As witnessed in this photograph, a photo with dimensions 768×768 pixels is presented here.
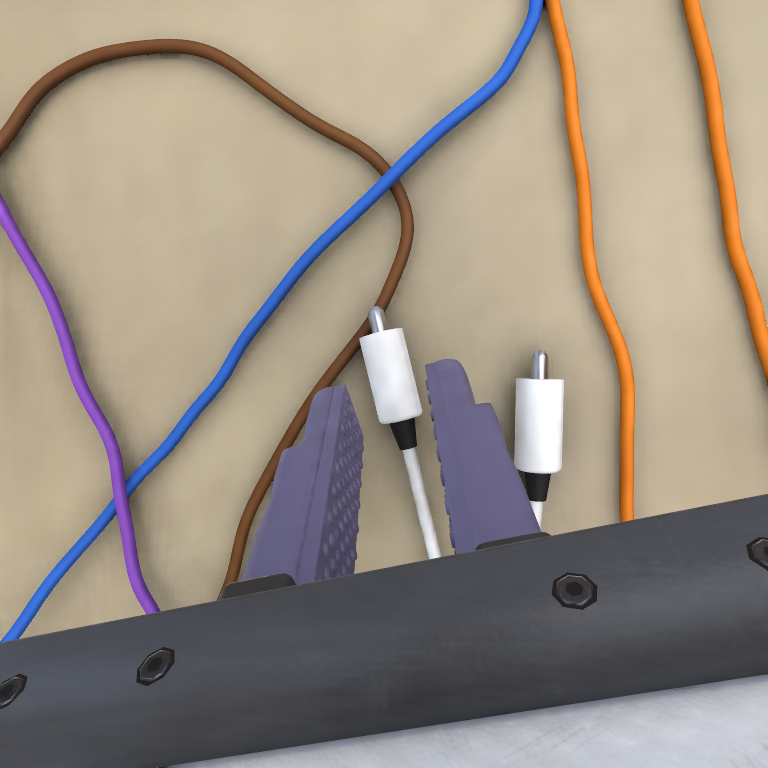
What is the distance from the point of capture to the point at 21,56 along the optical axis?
191 millimetres

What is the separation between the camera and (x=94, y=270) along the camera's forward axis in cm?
19.1

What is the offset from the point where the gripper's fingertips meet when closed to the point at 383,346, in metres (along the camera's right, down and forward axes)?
(-0.003, -0.018, 0.011)

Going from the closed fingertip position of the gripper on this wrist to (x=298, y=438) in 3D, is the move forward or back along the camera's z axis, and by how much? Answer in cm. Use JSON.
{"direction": "forward", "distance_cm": 3.1}

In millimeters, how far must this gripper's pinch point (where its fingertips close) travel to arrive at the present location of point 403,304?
42

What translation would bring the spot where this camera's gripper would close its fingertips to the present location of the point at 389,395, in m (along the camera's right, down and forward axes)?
(-0.001, -0.002, 0.012)

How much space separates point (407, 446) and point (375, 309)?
0.047 meters

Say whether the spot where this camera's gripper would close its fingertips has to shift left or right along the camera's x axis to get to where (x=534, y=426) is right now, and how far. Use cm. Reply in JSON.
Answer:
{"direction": "right", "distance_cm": 4.5}

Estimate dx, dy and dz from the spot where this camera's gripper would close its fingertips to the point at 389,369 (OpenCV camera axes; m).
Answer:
(-0.001, -0.010, 0.011)

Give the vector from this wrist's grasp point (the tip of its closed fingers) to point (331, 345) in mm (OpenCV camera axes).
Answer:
(-22, -19, 29)

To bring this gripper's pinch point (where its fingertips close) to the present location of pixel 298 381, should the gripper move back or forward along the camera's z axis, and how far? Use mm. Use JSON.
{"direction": "forward", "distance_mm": 30}

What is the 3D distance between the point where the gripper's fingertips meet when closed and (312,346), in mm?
45

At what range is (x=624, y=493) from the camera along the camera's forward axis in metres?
0.167

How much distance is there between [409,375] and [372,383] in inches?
0.50

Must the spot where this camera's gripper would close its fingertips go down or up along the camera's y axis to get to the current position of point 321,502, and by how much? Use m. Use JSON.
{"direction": "down", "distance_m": 0.019}

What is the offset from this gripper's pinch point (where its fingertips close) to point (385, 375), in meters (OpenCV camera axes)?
(-0.002, -0.008, 0.012)

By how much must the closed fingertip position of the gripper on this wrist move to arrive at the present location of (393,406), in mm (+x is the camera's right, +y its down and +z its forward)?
(0, 2, 12)

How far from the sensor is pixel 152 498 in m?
0.191

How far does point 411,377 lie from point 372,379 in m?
0.013

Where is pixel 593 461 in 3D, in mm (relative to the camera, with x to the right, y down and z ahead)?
(72, 26, 172)
